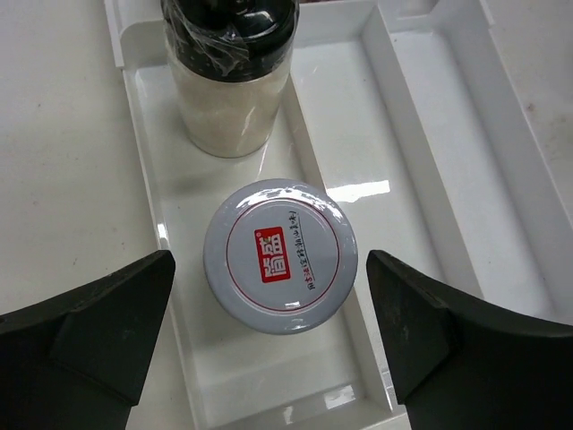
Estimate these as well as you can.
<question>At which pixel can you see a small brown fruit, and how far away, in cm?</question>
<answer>No small brown fruit in this image</answer>
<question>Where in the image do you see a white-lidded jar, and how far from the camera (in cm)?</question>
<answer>(279, 255), 14 centimetres</answer>
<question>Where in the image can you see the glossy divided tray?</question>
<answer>(421, 134)</answer>
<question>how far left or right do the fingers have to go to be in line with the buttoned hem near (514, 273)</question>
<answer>Not in this picture</answer>
